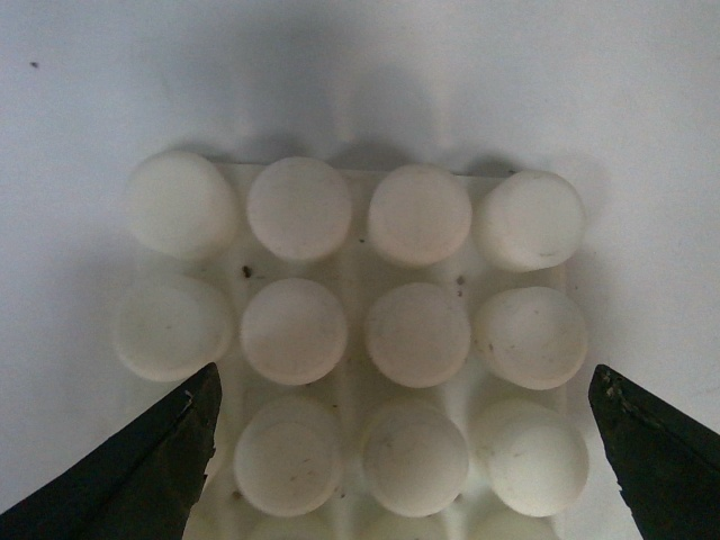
distance from camera to the point at (512, 345)? Answer in centimetres.
11.5
Does the point at (546, 72) or the point at (315, 306) sit farther from the camera?
point at (546, 72)
In this picture, how far from the camera is the point at (50, 411)? Answer in centimetres.
13.2
Measure how far the point at (395, 180) and the point at (516, 407) are from each other. Answer in centimetres.
6.8
In this picture, how far from the camera is the point at (516, 407)? Answer in centimetres.
11.9
